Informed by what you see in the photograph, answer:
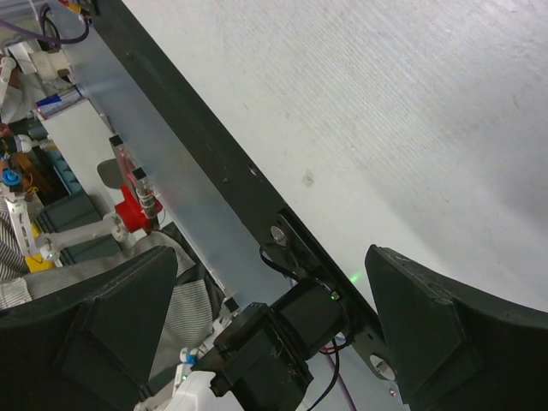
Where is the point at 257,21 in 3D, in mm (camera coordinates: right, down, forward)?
(-10, -125, 229)

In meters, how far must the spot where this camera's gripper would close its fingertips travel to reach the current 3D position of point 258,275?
0.397

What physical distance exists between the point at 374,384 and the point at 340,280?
167 millimetres

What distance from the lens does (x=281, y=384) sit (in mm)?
259

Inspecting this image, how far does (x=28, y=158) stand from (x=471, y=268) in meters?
3.042

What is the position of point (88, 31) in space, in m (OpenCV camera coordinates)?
(-0.330, -0.311, 0.599)

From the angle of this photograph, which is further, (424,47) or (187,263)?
(187,263)

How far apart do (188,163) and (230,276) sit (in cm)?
27.8

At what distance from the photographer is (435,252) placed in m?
0.206

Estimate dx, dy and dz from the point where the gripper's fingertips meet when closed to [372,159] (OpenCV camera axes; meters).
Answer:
(0.065, -0.046, 0.059)

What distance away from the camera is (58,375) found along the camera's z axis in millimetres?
67

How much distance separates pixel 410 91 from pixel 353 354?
327 mm

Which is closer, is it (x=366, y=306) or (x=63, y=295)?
(x=63, y=295)

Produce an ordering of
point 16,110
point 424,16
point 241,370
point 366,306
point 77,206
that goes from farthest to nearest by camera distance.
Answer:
point 77,206, point 16,110, point 366,306, point 241,370, point 424,16

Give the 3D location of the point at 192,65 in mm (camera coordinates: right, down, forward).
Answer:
(-81, -141, 341)

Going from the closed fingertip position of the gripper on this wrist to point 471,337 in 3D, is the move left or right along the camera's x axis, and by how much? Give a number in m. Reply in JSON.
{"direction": "right", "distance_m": 0.045}

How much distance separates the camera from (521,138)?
0.136 metres

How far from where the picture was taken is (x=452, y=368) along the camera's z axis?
3.08 inches

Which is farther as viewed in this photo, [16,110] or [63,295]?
[16,110]

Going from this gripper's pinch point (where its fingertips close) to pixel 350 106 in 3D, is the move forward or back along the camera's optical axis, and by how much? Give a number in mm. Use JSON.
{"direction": "forward", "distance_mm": 52}

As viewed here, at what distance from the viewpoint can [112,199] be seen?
2.416 metres

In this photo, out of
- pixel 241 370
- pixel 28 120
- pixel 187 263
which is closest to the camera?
pixel 241 370

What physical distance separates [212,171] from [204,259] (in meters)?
0.432

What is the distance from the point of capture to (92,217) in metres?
2.291

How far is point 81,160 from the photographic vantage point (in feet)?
8.321

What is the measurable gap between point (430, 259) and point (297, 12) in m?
0.172

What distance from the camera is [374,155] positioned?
206 millimetres
